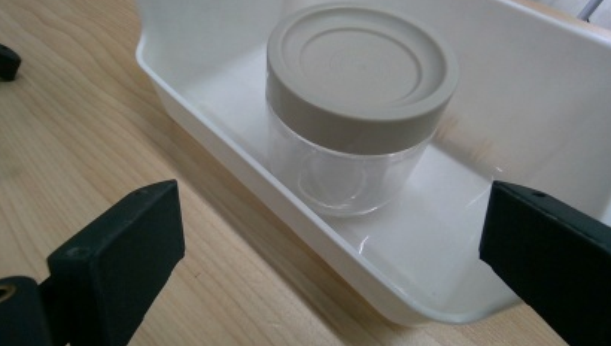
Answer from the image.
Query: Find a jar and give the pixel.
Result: <352, 170>
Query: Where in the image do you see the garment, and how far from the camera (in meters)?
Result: This photo doesn't show any garment.
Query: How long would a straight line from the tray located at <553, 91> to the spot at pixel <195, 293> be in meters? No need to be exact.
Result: Approx. 0.21 metres.
